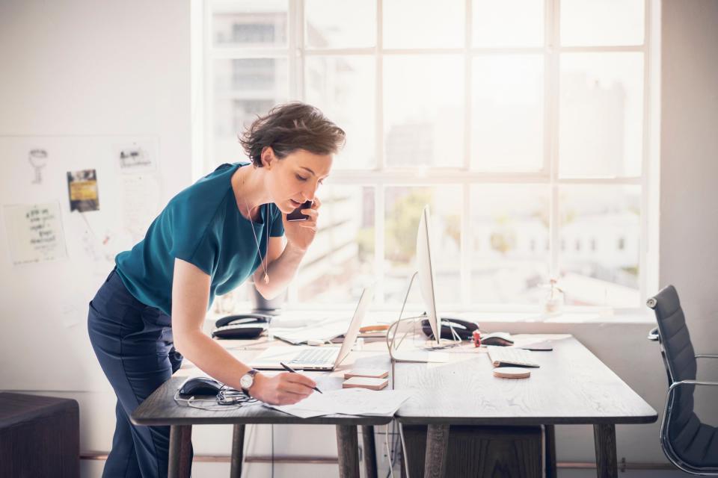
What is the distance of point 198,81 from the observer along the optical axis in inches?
126

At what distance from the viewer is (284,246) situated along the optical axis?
2.37 metres

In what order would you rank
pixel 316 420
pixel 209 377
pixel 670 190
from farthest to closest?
1. pixel 670 190
2. pixel 209 377
3. pixel 316 420

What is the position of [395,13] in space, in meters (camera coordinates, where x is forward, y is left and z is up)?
(3.23, -0.18, 1.13)

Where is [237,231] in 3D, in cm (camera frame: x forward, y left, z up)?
(193, 36, 2)

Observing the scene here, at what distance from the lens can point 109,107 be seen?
3.10 meters

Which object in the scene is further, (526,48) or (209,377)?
(526,48)

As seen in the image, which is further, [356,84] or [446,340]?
[356,84]

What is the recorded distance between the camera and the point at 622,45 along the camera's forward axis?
10.4 feet

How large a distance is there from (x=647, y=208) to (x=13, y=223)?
3087 millimetres

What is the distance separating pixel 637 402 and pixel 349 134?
2.00 m

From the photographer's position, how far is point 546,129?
10.5ft

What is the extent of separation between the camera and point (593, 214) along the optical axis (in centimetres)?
321

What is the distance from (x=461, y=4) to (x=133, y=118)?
1705 millimetres

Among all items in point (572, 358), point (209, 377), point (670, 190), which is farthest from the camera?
point (670, 190)

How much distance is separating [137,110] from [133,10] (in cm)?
48

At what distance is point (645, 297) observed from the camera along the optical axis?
10.3 feet

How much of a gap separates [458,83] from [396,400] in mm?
1969

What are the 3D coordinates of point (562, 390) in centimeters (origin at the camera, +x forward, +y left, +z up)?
(189, -60, -44)

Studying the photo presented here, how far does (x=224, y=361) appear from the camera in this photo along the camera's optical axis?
172cm

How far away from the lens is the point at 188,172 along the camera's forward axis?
3072 millimetres

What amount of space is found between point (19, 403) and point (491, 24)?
9.35 feet

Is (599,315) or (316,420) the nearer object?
(316,420)
